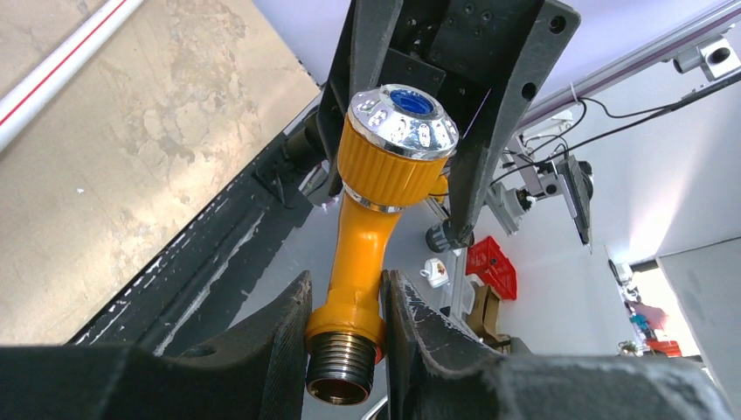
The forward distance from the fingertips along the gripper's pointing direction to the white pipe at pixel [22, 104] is 0.229 m.
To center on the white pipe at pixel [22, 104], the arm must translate left.
